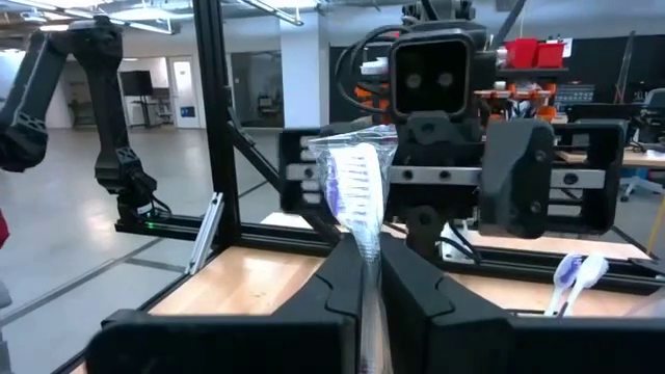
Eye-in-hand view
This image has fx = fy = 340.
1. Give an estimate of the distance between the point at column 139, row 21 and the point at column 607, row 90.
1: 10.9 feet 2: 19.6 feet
2: 19.6 feet
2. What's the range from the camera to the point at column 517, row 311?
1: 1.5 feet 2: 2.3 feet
1: 1.5 feet
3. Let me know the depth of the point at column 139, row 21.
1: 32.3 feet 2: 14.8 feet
2: 14.8 feet
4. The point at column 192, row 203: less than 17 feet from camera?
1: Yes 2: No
1: Yes
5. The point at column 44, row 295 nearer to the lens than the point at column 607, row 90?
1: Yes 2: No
1: Yes
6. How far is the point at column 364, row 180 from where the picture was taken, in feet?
0.3 feet
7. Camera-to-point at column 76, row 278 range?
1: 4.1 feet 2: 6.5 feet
2: 6.5 feet
